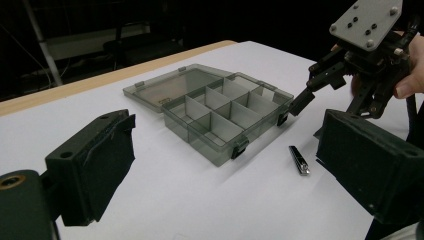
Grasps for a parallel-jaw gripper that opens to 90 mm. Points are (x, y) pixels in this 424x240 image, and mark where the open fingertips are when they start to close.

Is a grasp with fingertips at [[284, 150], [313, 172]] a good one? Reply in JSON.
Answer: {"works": false, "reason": "slips"}

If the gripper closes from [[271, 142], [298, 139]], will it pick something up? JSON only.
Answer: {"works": false, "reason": "misses"}

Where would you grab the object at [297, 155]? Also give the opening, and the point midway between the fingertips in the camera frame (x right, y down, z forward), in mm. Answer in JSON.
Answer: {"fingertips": [[286, 161], [308, 159]], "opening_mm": 35, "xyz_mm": [124, 59, 316]}

